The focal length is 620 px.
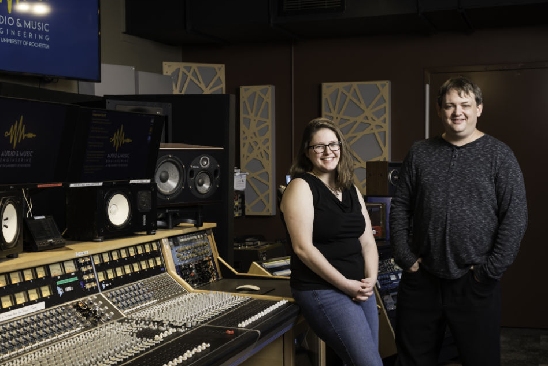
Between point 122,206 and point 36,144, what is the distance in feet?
1.69

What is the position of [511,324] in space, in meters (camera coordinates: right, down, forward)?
(2.10, 1.25, 5.53)

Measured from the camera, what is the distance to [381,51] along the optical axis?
5.83m

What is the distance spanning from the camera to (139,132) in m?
2.63

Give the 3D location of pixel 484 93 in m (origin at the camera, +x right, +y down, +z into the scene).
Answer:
(1.87, -0.79, 5.55)

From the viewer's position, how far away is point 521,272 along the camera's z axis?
5495mm

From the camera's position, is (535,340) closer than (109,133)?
No

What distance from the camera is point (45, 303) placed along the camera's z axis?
2068 millimetres

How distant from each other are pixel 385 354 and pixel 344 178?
61.0 inches

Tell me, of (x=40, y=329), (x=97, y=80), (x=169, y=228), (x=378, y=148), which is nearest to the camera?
(x=40, y=329)

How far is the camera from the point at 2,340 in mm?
1838

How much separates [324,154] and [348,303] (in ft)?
1.94

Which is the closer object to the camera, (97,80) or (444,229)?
(444,229)

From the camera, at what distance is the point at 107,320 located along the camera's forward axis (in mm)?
2201

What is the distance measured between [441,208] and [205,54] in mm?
4356

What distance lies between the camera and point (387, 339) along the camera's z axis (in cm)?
361

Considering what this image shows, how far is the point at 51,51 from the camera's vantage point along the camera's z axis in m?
4.45

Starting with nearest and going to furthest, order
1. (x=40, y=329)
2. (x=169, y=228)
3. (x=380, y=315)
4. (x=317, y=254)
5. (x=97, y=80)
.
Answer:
(x=40, y=329), (x=317, y=254), (x=169, y=228), (x=380, y=315), (x=97, y=80)

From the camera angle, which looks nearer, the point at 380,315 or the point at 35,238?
the point at 35,238

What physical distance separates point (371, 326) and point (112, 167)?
1.24m

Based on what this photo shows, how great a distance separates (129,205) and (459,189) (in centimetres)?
134

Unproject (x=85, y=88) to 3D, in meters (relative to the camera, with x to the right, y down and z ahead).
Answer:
(-1.53, -0.76, 5.05)

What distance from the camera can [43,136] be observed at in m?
2.19
